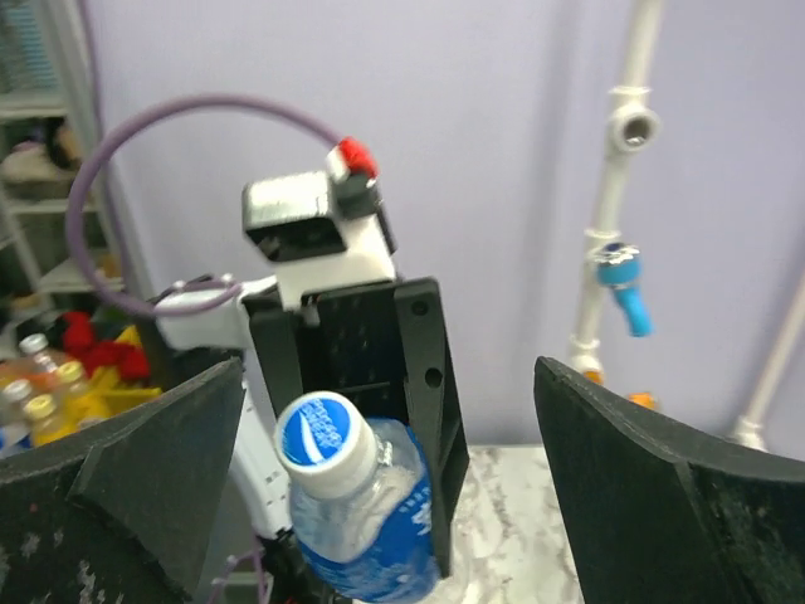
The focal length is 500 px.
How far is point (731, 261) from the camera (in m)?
0.75
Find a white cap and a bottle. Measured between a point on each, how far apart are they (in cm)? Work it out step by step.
White cap: pixel (325, 443), depth ≈ 15.8 cm
Bottle: pixel (359, 497), depth ≈ 17.5 cm
Gap across the image ≈ 2.6 cm
Depth gap = 17.5 - 15.8 = 1.7 cm
Distance = sqrt(gap across the image^2 + depth gap^2) = sqrt(2.6^2 + 1.7^2) = 3.1 cm
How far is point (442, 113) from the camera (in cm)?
65.0
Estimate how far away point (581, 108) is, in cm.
64.3
